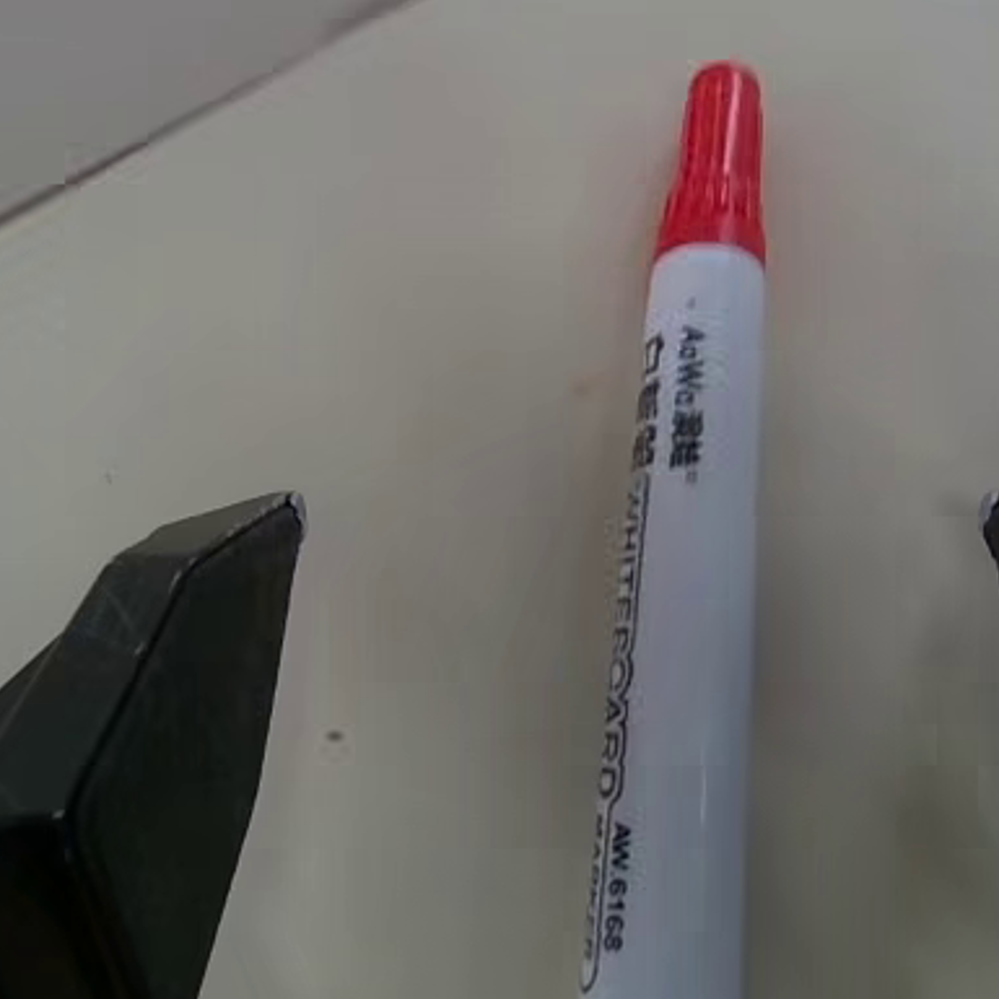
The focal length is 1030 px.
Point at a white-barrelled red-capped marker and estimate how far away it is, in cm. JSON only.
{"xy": [662, 914], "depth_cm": 9.2}
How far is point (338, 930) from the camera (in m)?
0.099
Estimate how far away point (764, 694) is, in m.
0.108
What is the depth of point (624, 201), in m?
0.138
